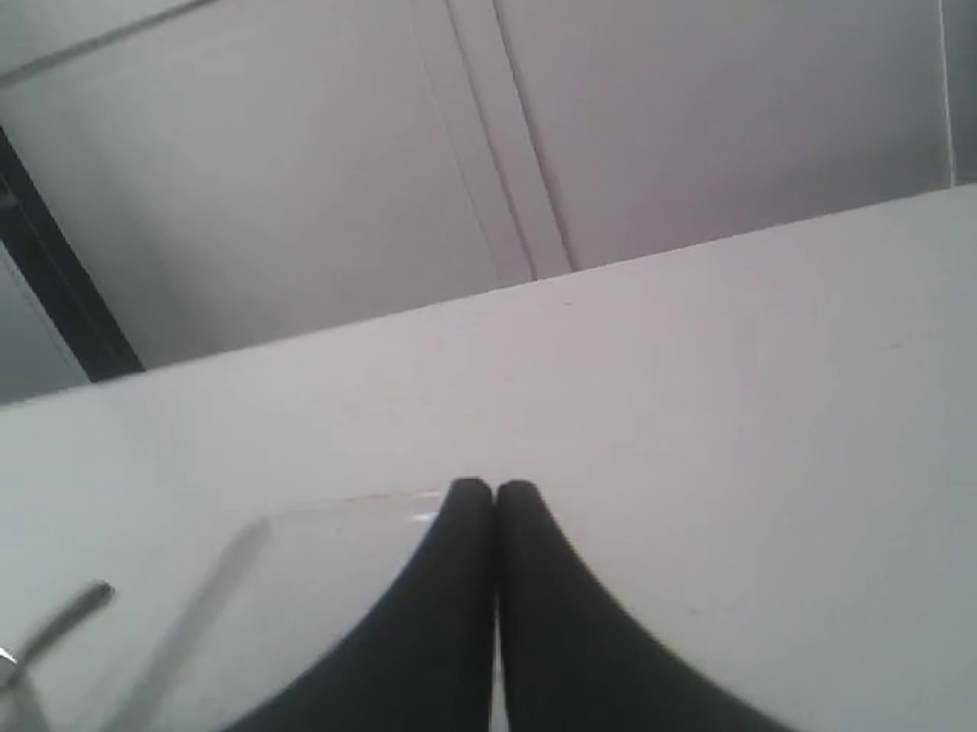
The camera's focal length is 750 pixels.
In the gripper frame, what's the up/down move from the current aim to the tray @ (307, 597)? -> Down by 226 mm.
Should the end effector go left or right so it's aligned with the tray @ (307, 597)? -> Left.
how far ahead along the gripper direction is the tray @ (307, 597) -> 262 mm.
